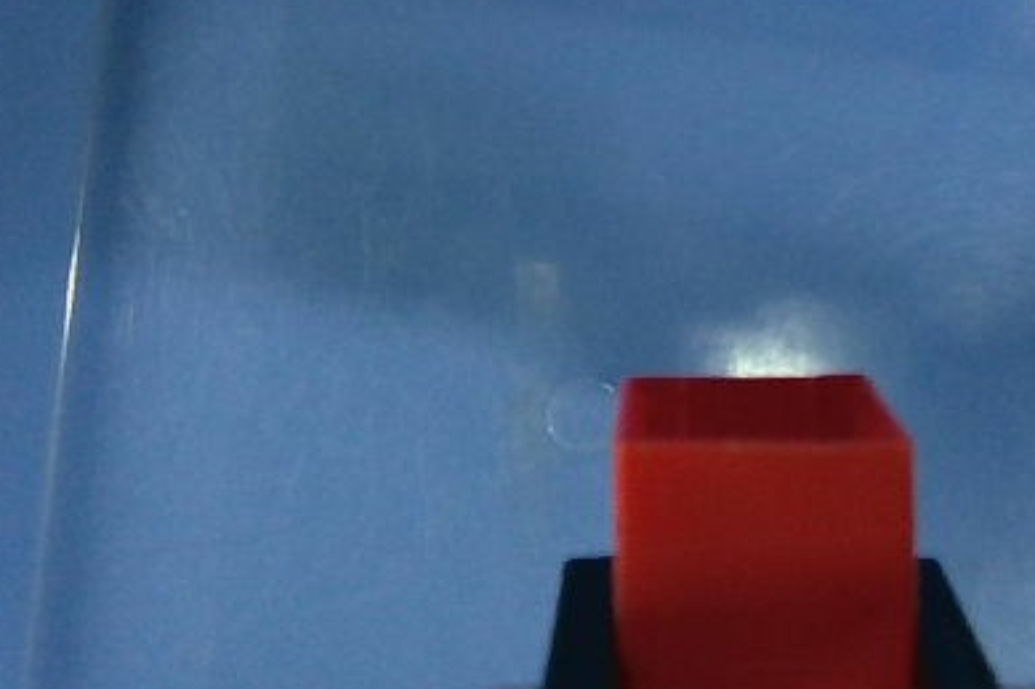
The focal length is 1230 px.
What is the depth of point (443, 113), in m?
0.261
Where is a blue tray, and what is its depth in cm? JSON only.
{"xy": [387, 83], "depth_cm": 26.0}
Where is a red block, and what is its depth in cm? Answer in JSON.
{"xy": [764, 554], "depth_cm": 13.3}
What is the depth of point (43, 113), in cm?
24.8
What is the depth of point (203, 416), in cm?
26.6
